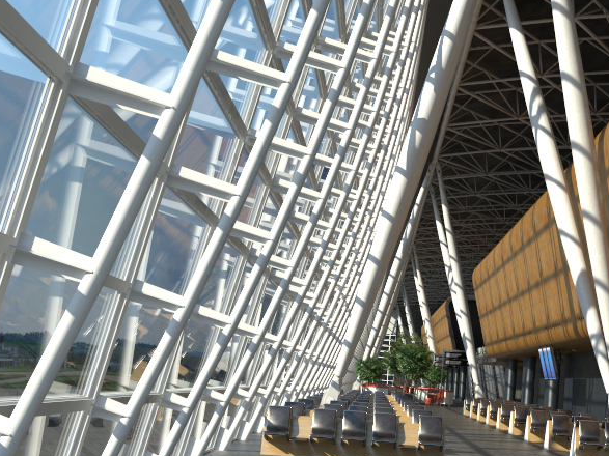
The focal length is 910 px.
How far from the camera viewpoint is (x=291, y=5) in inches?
479

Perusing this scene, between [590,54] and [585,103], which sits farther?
[590,54]

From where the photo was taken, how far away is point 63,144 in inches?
250

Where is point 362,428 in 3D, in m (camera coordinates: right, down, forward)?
(1.02, 3.52, 15.80)

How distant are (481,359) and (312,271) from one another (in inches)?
1748

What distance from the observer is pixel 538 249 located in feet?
106

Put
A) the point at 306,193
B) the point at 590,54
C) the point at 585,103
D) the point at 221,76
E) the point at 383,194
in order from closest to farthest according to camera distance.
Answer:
the point at 221,76 < the point at 306,193 < the point at 585,103 < the point at 383,194 < the point at 590,54

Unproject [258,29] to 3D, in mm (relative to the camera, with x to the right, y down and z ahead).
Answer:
(-505, -2203, 10845)

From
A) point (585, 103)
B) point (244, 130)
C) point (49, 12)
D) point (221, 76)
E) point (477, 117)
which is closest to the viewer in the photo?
point (49, 12)

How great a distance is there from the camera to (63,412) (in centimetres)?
758

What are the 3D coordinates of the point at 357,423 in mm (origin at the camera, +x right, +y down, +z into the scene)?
(931, 3433, 15856)

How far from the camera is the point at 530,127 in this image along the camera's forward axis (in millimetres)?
57736

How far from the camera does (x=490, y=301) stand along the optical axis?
153 ft

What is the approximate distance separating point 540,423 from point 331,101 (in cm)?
1596

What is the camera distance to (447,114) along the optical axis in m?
45.7

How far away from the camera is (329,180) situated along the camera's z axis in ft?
45.8

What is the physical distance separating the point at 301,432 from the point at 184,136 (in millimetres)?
8276

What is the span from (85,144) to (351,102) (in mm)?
10668

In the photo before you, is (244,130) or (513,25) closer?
(244,130)

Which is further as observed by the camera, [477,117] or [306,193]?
[477,117]

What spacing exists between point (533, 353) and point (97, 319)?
35.6m

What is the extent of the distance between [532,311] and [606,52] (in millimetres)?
13495

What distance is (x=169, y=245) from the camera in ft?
31.8
